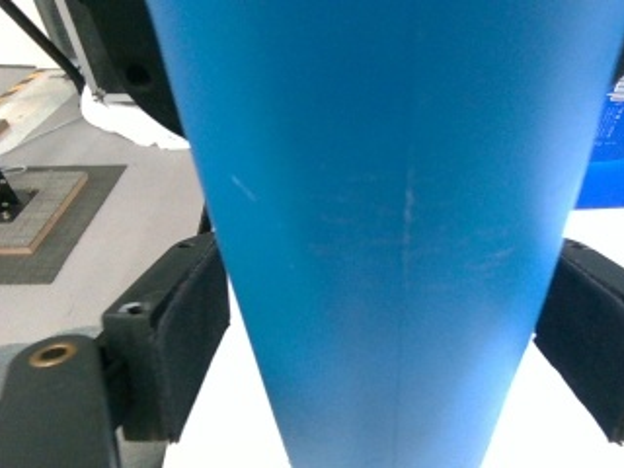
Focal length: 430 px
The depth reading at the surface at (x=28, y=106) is 1.9m.
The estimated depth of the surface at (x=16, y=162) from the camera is 1.6m.
